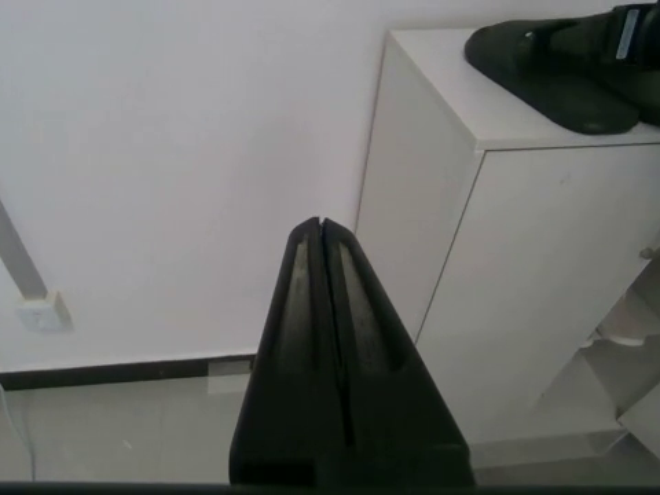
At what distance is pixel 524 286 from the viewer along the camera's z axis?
528 millimetres

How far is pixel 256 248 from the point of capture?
0.825 metres

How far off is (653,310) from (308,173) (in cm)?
68.1

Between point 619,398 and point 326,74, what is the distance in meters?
0.865

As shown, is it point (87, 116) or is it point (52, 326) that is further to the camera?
point (52, 326)

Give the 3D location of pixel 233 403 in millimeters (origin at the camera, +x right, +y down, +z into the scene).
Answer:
(-226, 364, 1038)

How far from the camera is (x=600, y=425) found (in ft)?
3.117

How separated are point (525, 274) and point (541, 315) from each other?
10.0cm

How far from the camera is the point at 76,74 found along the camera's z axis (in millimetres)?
564

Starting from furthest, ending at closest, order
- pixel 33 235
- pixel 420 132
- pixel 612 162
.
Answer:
pixel 33 235, pixel 420 132, pixel 612 162

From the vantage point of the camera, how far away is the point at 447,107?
44.1 centimetres

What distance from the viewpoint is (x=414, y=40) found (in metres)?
0.572

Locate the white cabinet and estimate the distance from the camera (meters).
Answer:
[535,248], 0.482 meters

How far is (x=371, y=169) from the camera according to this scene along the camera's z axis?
706mm

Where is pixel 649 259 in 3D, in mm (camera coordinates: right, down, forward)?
(355, 13, 542)

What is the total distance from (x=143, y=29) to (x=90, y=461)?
869 millimetres

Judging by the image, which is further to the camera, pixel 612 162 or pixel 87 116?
pixel 87 116

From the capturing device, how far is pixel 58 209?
69.3 centimetres
